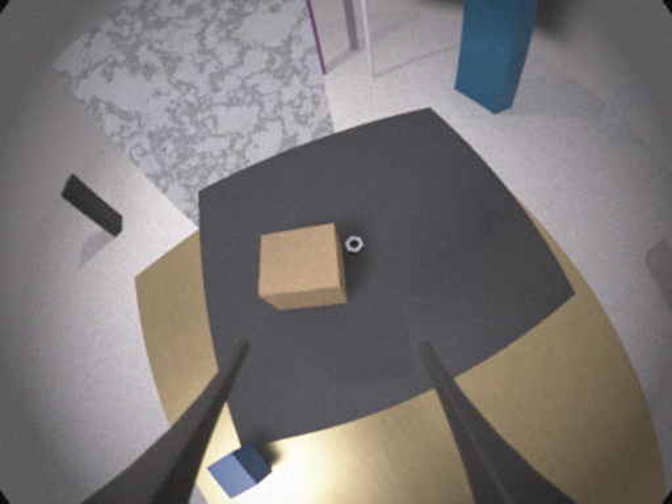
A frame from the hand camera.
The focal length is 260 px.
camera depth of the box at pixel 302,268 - 21.0 cm
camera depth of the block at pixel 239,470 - 15.2 cm
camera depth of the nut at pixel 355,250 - 25.9 cm
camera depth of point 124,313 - 133.3 cm
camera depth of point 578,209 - 115.7 cm
